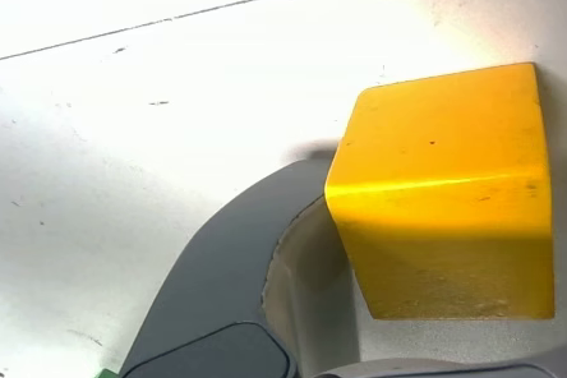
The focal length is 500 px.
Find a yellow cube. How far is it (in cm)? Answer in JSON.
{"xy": [439, 189], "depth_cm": 8.7}
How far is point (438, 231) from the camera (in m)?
0.09
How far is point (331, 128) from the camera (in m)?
0.13
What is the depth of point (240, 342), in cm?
7.2
